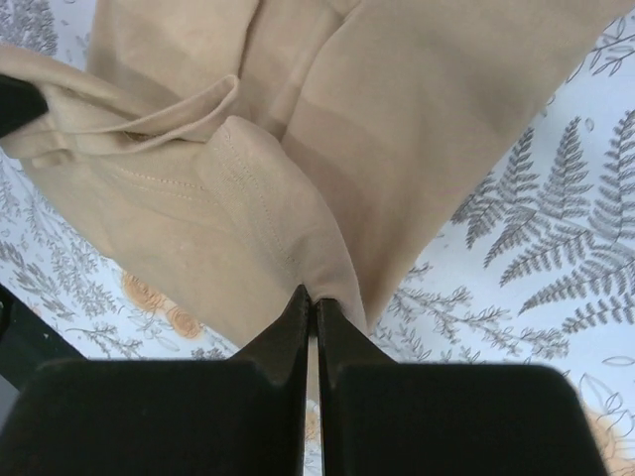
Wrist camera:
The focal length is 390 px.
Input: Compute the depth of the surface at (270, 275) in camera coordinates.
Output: About 16.9 centimetres from the camera.
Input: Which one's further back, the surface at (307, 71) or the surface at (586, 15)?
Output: The more distant is the surface at (307, 71).
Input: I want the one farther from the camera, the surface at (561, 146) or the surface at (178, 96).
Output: It would be the surface at (178, 96).
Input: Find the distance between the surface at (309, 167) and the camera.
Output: 20.0 centimetres from the camera.
